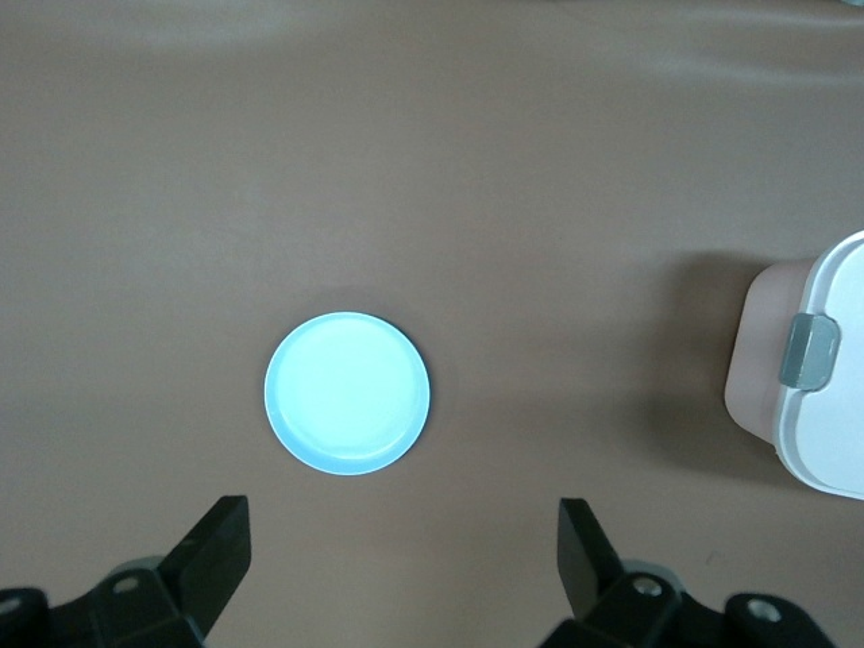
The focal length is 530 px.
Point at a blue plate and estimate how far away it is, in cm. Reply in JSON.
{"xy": [346, 384], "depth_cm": 60.1}
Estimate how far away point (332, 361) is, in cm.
59.9
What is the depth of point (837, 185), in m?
0.590
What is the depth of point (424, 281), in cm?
59.6
